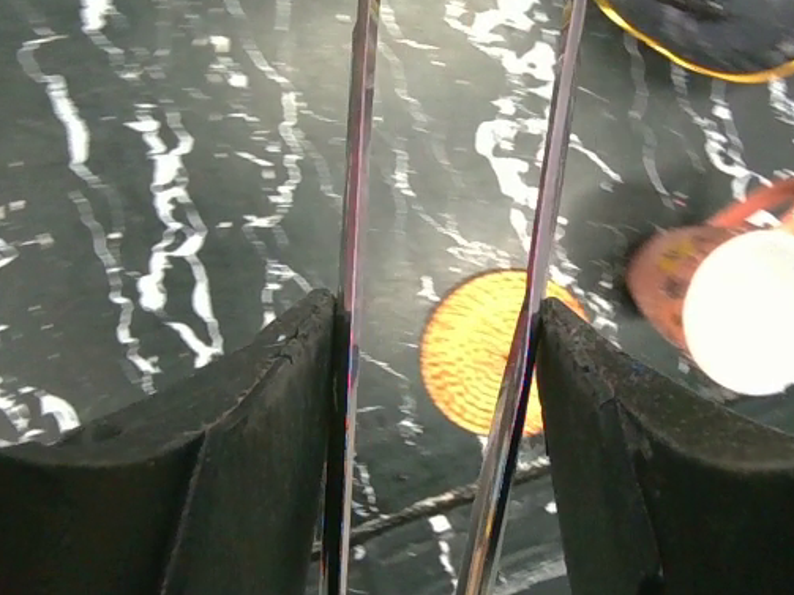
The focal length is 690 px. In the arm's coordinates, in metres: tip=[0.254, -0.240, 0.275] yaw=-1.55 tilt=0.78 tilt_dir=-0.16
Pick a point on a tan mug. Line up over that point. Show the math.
Tan mug: at (734, 286)
Going straight down, the gripper lands at: (364, 212)
Gap right in the image: about 0.173 m
Gap up in the image: about -0.030 m
Image right, in the arm's axes = (cos(yaw), sin(yaw)) = (cos(-1.55), sin(-1.55)) = (0.021, -1.000)
Image up, in the arm's axes = (-sin(yaw), cos(yaw)) = (1.000, 0.021)
Move = gap right * image right + gap up * image up = 0.173 * (0.021, -1.000) + (-0.030) * (1.000, 0.021) = (-0.026, -0.174) m
Target = tip + move = (0.254, -0.240) + (-0.026, -0.174) = (0.228, -0.414) m
Distance to move = sqrt((-0.026)^2 + (-0.174)^2) = 0.176 m
Lined up before the move (within 0.02 m)? 0.176 >= 0.02, so no
